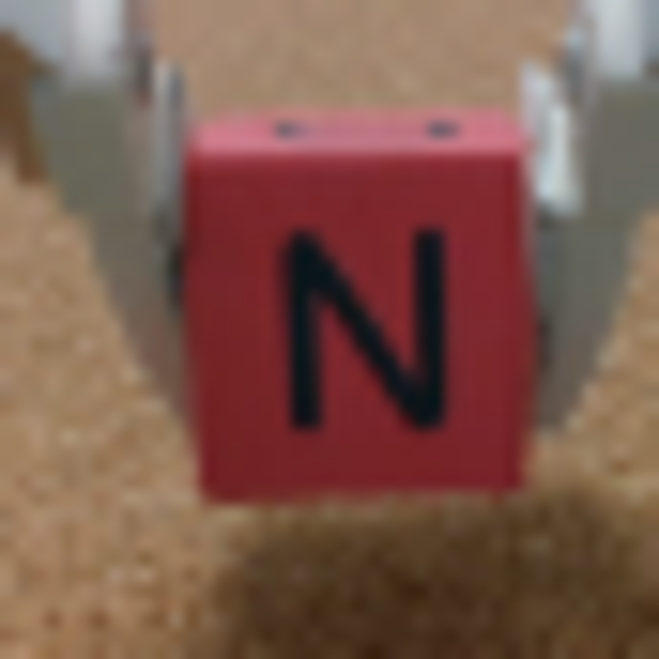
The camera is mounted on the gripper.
**Question:** Less than 11 cm from the camera: is that where the spot at (421,620) is?
**Answer:** No.

**Question:** I want to know how far the spot at (130,620) is from the camera. Answer in centimetres. Round it.
**Answer:** 18

**Question:** depth of the spot at (268,528)
Answer in centimetres. Round it.
**Answer:** 19

**Question:** The spot at (436,559): less than 40 cm from camera?
**Answer:** Yes.

**Question:** distance from the spot at (206,590) to the spot at (7,590) in centimetres? Round it.
**Answer:** 2

**Question:** Please report the distance between the lens and the spot at (114,651). Answer in centimetres. Round it.
**Answer:** 17

**Question:** does the spot at (206,590) exceed 7 cm in distance from the camera
**Answer:** Yes.

**Question:** What distance is the spot at (7,590) from the camera at in centimetres? Round it.
**Answer:** 18

